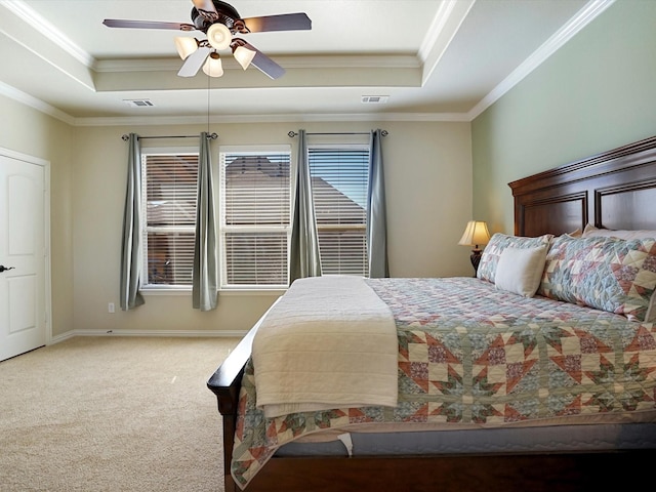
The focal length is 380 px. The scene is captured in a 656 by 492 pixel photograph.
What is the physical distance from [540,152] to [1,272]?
487 centimetres

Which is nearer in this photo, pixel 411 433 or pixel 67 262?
pixel 411 433

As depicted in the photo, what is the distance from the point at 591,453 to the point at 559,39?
266 centimetres

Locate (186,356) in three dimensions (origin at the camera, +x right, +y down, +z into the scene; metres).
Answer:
(-1.37, 1.07, 3.65)

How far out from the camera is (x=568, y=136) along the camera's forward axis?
2652mm

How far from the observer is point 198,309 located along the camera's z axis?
430cm

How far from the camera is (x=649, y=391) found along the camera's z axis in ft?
4.62

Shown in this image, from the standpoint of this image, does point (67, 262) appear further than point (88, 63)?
Yes

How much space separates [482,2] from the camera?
230 centimetres

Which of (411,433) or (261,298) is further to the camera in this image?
(261,298)

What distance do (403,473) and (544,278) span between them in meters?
1.38

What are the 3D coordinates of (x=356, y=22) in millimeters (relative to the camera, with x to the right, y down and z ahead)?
(219, -1741, 2928)

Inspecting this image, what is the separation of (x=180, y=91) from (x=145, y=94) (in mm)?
377

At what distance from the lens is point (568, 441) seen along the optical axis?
1.43 metres

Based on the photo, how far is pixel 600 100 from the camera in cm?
234

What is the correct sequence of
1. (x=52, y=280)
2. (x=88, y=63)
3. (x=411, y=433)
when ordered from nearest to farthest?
(x=411, y=433) < (x=88, y=63) < (x=52, y=280)

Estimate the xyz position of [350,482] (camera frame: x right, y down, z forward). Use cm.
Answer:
(8, 88, 141)

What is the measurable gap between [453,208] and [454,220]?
14 centimetres

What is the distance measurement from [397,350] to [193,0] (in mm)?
1921

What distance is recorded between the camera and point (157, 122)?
14.4ft

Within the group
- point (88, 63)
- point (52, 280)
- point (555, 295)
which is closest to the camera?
point (555, 295)

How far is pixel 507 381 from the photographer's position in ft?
4.63

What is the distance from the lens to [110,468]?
1.84 m
